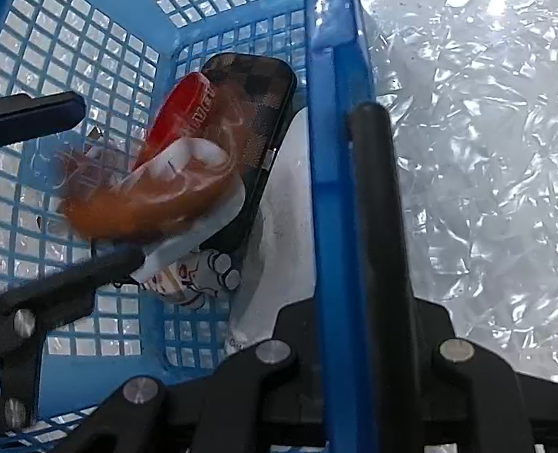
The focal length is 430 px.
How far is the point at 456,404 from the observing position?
0.068m

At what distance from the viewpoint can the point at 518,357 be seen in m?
0.161

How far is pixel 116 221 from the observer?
17.0 centimetres

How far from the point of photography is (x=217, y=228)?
18.1 centimetres

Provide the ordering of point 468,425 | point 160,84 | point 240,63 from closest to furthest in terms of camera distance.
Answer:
point 468,425 < point 240,63 < point 160,84

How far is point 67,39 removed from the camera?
0.687 feet

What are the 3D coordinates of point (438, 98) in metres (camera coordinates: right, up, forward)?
(0.078, 0.063, 0.197)

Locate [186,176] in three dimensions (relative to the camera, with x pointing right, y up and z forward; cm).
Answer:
(-3.8, 2.0, 17.6)

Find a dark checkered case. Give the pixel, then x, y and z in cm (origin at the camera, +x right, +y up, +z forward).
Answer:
(259, 86), at (-1.2, 7.2, 21.9)

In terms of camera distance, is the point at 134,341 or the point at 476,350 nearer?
the point at 476,350

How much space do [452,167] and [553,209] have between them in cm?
5.2

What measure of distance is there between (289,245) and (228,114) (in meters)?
0.079

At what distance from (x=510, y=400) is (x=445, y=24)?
0.204 metres

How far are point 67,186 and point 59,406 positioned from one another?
10.7 centimetres

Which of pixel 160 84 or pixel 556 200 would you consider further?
pixel 160 84

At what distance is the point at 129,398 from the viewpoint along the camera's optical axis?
7.5cm

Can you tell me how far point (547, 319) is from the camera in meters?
0.158

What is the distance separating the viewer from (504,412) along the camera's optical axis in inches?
2.37
